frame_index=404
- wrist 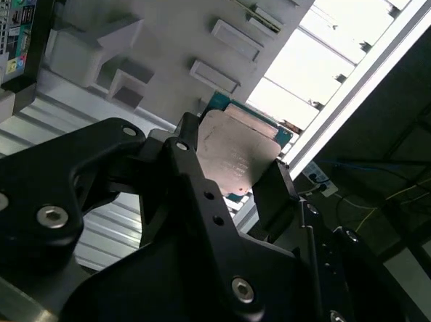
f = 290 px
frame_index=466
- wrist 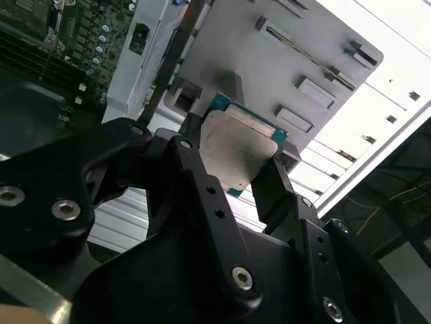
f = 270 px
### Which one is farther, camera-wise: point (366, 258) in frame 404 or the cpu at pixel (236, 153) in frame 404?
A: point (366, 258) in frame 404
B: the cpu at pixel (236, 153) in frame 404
B

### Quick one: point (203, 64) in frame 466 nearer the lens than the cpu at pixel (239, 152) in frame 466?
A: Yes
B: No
B

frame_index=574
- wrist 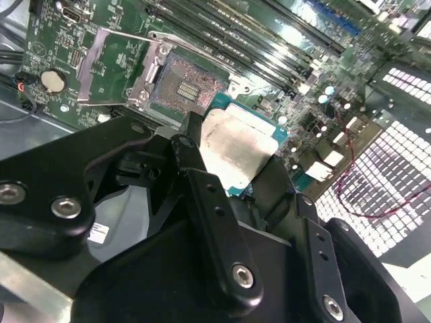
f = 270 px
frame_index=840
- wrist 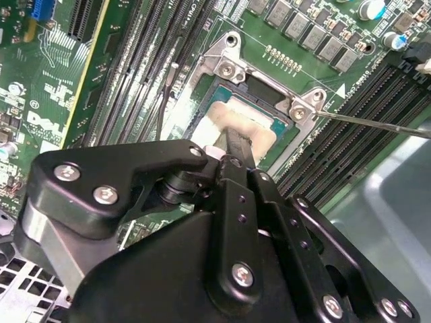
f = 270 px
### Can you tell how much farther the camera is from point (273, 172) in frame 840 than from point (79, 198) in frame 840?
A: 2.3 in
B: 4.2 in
B

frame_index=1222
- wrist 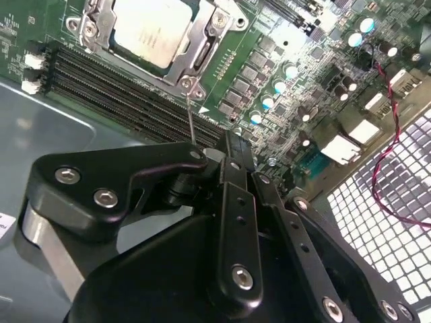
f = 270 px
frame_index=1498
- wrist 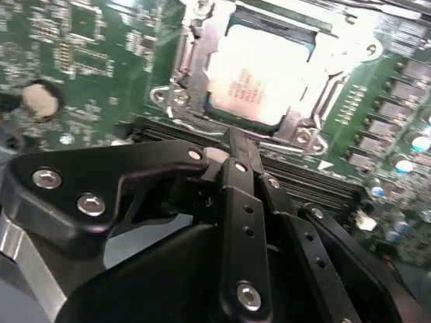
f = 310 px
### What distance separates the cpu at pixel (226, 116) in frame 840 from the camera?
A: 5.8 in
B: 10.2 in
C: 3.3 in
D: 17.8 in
A

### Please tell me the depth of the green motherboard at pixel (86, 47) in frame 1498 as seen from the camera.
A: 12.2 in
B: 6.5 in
B

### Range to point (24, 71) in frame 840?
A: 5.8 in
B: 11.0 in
A

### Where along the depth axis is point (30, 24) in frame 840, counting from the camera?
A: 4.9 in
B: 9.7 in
A

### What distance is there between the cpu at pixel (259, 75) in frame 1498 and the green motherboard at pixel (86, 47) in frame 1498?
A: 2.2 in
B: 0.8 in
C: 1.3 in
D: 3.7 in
D

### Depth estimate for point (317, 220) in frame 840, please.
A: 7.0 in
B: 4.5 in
B

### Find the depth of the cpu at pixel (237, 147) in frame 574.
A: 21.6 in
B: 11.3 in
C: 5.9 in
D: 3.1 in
C

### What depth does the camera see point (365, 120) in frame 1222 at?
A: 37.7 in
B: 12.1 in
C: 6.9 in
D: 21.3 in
C

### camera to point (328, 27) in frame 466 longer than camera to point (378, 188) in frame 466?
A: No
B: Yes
A

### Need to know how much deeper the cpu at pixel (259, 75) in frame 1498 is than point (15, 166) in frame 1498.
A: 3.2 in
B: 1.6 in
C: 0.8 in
A

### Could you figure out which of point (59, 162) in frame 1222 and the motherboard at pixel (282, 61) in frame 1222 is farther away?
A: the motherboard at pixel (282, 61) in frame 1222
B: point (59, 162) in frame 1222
A

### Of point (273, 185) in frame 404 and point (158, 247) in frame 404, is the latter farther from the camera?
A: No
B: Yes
A

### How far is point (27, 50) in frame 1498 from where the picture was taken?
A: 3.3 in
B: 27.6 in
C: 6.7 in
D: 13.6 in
C

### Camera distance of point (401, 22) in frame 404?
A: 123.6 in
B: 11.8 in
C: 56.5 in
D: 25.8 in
B

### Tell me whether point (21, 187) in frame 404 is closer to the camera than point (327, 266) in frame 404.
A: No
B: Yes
B

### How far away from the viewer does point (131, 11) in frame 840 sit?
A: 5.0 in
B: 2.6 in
A

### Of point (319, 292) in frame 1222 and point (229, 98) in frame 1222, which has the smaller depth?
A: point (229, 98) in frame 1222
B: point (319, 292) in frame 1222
B

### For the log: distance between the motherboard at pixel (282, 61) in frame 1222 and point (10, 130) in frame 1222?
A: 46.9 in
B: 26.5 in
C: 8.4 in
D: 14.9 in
C

